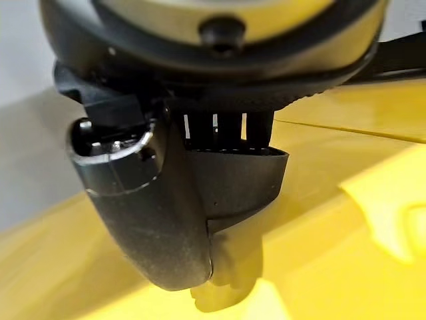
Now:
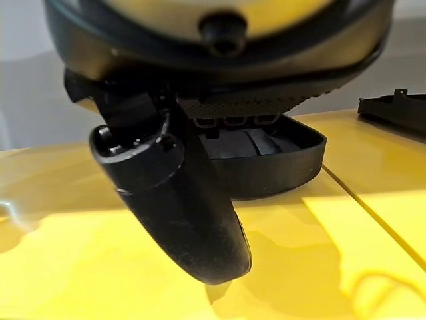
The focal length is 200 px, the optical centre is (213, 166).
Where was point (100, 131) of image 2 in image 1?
on the gripper
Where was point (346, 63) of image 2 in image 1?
on the gripper
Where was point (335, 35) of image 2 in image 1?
on the gripper
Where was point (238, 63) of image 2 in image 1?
on the gripper
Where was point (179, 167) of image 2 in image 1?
on the gripper
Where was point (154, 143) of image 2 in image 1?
on the gripper
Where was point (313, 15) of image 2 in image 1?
on the gripper
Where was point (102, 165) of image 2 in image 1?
on the gripper
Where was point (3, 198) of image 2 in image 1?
out of view
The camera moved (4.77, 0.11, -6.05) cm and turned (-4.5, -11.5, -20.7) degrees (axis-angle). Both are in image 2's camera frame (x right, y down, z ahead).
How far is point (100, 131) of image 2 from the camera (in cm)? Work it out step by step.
Match in image 1: it moves with the camera, so can't triangulate
Depth ≈ 6.1 cm
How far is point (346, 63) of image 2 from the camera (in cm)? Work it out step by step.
Match in image 1: it moves with the camera, so can't triangulate
Depth ≈ 5.2 cm
